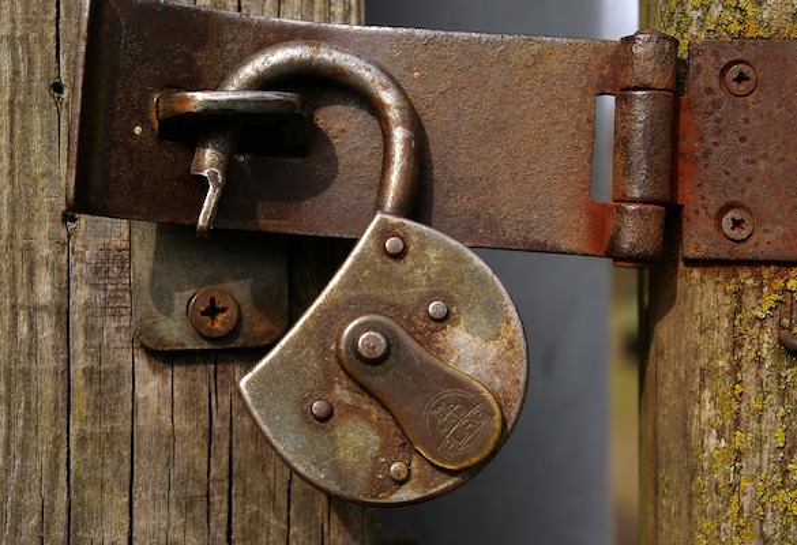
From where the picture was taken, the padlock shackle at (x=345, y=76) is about 25.6 cm away.
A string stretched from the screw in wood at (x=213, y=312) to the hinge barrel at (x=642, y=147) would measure 8.3 cm.
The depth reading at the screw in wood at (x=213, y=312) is 26.8 cm.
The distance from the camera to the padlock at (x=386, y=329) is 24.6 cm.
